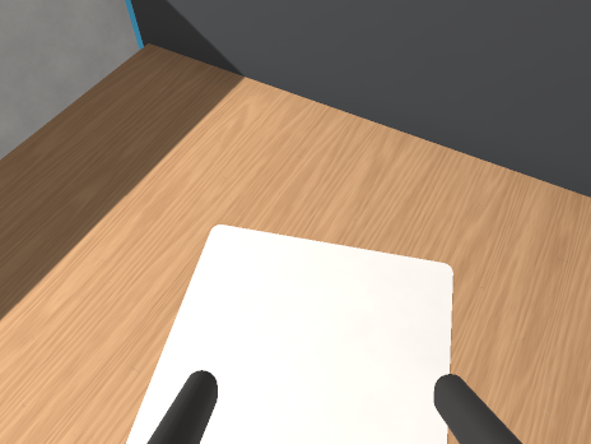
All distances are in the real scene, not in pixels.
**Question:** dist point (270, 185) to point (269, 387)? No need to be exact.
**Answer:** About 23 centimetres.

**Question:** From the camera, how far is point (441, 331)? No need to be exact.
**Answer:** The camera is 43 centimetres from point (441, 331).

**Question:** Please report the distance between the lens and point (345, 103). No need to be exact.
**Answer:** 61 centimetres from the camera.

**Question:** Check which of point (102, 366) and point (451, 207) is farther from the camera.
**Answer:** point (451, 207)

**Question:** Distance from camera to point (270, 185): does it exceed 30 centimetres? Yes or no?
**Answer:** yes

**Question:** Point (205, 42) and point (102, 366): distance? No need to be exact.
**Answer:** Best guess: 44 centimetres.

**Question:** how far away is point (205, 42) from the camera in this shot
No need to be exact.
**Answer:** Somewhere near 66 centimetres.

